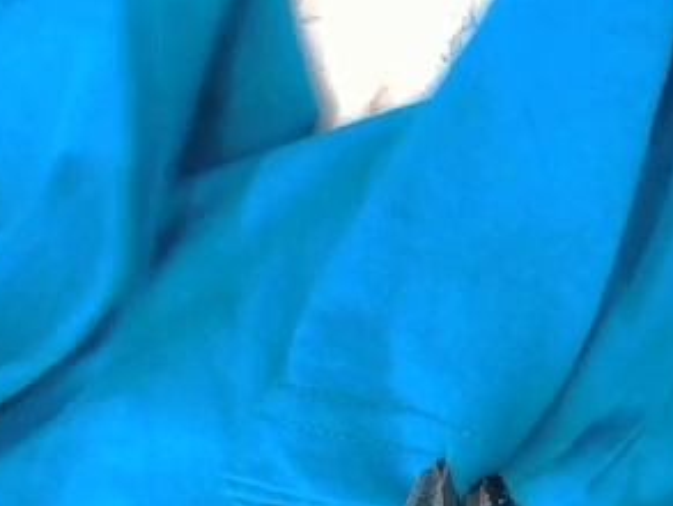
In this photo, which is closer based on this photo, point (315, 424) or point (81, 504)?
point (315, 424)

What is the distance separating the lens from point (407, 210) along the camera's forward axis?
0.16 m

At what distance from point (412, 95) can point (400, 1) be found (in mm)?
19

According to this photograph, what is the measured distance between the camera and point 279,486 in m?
0.17

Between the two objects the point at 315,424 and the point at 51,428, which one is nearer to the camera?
the point at 315,424

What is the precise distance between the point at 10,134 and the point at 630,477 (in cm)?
17.9

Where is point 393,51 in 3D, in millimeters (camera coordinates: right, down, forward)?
(13, -42, 196)

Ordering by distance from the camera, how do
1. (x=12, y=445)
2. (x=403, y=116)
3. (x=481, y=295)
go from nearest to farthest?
1. (x=481, y=295)
2. (x=403, y=116)
3. (x=12, y=445)

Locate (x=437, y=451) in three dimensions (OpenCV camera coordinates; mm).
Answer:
(17, 34, 152)

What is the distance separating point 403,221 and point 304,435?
1.73 inches

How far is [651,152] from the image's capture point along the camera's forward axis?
146 millimetres

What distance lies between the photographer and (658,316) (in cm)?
14.4

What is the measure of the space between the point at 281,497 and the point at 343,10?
103 millimetres

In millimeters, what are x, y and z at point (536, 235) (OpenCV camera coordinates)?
(33, -3, 148)

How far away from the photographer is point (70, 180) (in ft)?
0.67

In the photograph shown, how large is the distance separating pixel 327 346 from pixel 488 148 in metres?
0.04

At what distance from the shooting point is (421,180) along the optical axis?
0.512 ft

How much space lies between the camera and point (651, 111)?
143 millimetres

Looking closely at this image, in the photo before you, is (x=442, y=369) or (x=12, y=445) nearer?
(x=442, y=369)

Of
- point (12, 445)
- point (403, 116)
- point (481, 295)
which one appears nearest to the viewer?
point (481, 295)

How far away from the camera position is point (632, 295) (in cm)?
14.6

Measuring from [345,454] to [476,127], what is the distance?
0.06 metres

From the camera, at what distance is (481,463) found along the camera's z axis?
14.8cm
